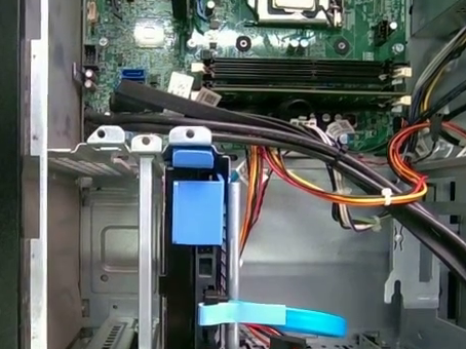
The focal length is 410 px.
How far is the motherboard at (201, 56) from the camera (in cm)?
31.0
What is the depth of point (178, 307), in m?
0.170
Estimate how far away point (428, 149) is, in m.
0.296
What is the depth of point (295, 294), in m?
0.324
